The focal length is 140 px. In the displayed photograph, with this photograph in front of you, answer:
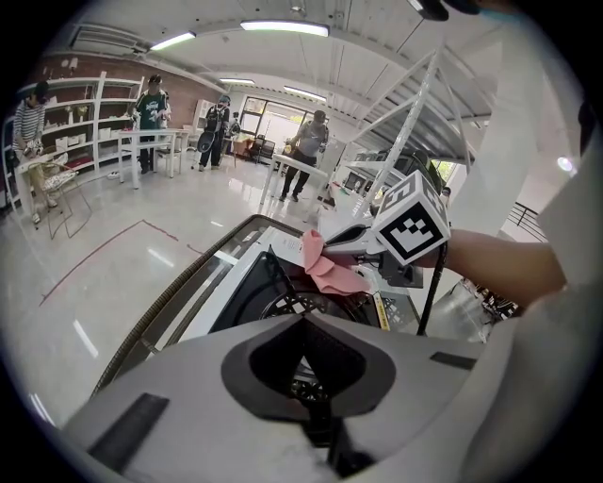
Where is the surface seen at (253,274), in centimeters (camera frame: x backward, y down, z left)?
(-18.5, 4.3, 6.5)

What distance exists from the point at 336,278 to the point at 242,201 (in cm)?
213.7

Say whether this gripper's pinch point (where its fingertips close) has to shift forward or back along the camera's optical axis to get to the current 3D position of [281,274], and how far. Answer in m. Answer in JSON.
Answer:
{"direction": "forward", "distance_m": 0.085}

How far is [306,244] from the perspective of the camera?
0.24 meters

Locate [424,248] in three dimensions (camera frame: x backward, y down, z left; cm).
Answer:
(-12.9, 0.7, -13.7)

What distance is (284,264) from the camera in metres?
0.22

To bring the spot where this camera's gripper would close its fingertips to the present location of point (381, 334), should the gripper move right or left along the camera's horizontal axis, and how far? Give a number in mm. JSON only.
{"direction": "right", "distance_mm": 36}

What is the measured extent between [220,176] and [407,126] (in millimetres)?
3053

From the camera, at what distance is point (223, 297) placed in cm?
14.2

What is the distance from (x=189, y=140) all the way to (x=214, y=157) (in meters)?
2.32

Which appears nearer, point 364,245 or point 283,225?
point 364,245

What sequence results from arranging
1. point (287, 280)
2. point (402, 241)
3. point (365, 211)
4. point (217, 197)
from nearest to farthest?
1. point (402, 241)
2. point (287, 280)
3. point (365, 211)
4. point (217, 197)

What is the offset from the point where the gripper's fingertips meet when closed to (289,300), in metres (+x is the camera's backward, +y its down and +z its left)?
(-0.062, 0.021, 0.023)

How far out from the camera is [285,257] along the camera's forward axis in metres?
0.24

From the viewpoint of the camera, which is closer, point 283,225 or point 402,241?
point 402,241

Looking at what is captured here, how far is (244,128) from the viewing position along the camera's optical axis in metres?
3.95

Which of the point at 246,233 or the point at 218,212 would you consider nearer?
the point at 246,233

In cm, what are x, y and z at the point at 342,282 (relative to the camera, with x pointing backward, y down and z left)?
(-21.3, 6.3, -6.4)

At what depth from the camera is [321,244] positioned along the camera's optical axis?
244 millimetres

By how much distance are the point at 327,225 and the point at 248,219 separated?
1.63 meters

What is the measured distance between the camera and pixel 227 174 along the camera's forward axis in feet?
8.89

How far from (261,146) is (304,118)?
1.66 meters

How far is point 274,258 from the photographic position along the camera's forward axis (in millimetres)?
207

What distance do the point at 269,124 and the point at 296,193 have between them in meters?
3.20

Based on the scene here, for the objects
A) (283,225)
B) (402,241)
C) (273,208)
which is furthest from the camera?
(273,208)

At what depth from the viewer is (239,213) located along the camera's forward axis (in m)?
1.72

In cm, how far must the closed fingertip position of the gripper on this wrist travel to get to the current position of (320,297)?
9.2
